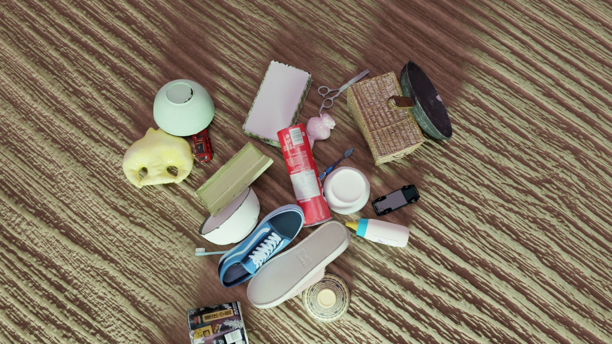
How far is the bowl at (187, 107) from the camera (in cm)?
107.0
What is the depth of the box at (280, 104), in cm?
109.6
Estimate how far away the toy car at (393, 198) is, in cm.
104.1
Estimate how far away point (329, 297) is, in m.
0.954
